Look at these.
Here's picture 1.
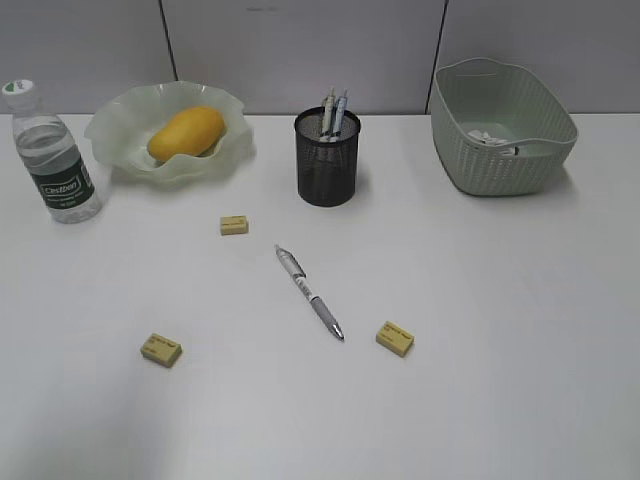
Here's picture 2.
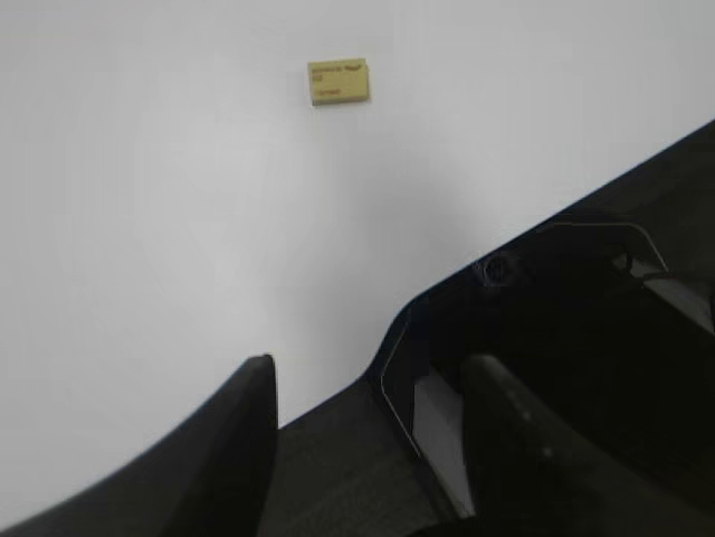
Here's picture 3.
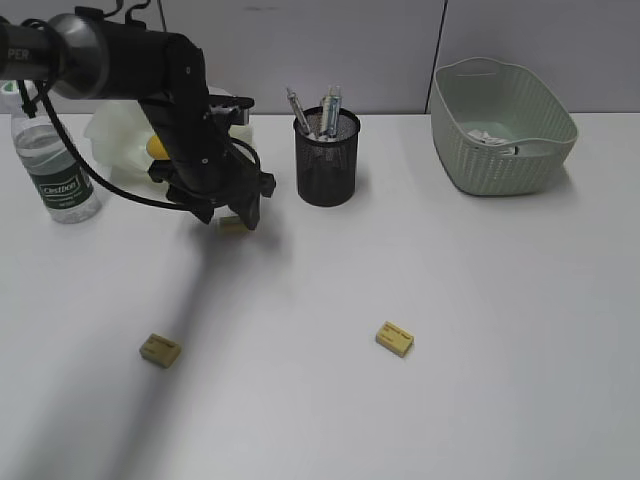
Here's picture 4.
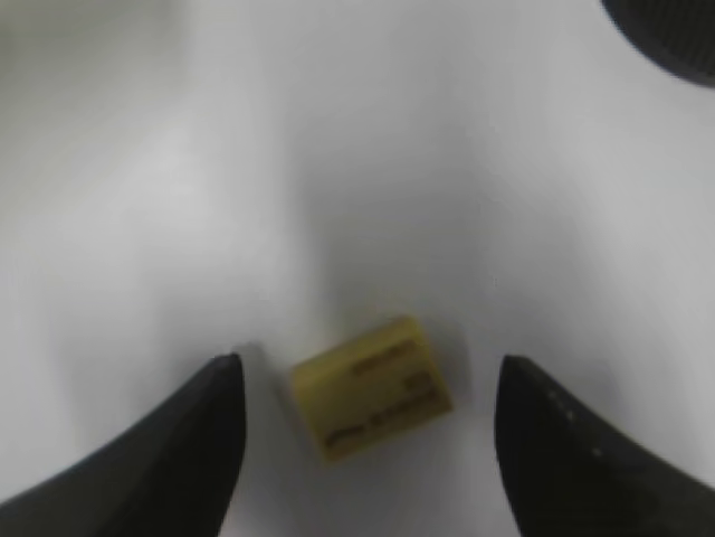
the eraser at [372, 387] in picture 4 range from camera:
12.3 cm
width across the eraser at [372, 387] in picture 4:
3.2 cm
